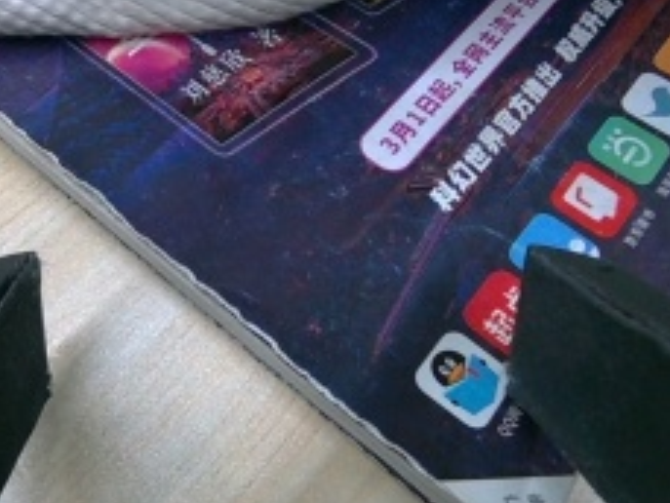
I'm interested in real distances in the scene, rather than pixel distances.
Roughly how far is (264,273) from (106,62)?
5.6 centimetres

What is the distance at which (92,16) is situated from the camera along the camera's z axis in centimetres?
12.1

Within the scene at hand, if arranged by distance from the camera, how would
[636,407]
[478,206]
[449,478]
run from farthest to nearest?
[478,206] > [449,478] > [636,407]

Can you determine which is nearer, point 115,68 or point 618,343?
point 618,343

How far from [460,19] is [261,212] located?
0.065 m

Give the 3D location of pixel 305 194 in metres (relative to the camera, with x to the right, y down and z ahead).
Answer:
(-0.006, -0.010, 0.117)

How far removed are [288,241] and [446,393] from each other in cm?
3.6

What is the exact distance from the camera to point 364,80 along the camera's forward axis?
0.427 feet

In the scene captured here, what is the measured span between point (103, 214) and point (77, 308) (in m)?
0.017

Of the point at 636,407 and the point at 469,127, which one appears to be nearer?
the point at 636,407

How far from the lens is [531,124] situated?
13.1 centimetres

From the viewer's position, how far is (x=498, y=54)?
138mm

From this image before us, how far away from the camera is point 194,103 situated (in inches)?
4.79

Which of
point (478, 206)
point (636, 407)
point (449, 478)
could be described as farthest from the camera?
point (478, 206)

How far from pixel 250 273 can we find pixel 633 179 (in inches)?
2.92

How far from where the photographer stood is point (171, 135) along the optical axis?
0.118 metres

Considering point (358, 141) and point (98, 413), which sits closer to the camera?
point (98, 413)

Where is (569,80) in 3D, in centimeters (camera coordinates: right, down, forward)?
(4.7, -3.5, 13.7)

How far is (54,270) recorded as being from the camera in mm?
110

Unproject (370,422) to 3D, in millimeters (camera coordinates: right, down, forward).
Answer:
(5, 26, 99)

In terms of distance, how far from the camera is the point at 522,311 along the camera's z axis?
0.300 feet

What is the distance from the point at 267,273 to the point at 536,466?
50 millimetres

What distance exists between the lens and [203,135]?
11.9cm
